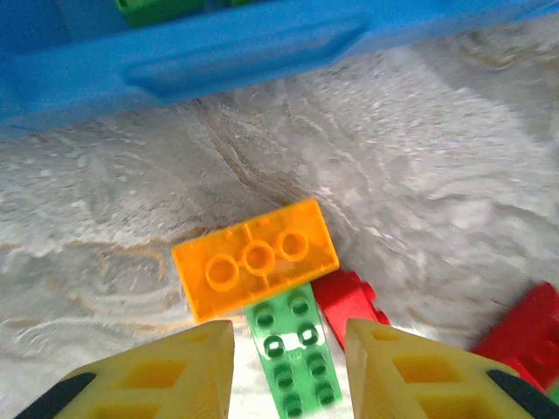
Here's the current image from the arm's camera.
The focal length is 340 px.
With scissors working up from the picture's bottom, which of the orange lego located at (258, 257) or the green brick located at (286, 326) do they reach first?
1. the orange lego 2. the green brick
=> 2
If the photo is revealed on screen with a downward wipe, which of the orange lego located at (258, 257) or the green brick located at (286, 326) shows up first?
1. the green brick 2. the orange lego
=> 2
